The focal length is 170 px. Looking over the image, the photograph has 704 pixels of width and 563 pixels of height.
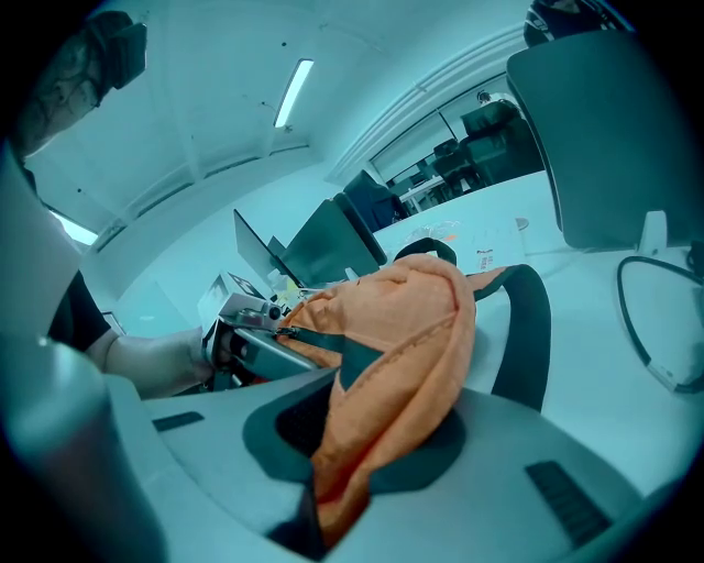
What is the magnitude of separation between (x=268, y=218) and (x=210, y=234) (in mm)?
972

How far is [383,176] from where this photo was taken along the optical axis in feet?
10.125

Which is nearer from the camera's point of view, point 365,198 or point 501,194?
point 501,194

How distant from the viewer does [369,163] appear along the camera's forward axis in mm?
2989

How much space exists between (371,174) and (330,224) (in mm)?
3394

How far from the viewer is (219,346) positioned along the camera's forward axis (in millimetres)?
151

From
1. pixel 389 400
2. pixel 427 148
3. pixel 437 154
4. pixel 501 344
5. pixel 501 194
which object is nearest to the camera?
pixel 389 400

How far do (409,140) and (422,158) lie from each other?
1.329 ft

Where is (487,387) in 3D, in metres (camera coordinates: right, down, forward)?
(0.120, 0.093, 0.113)

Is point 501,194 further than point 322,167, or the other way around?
point 322,167

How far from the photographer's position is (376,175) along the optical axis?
3.088m

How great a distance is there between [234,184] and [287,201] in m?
1.002

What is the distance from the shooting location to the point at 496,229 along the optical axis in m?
0.273

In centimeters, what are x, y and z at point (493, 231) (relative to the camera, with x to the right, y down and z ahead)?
(28.2, -10.9, 27.5)

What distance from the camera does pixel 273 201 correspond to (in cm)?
255.2

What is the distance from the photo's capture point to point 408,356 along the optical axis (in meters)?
0.072

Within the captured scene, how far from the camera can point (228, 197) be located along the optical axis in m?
2.186
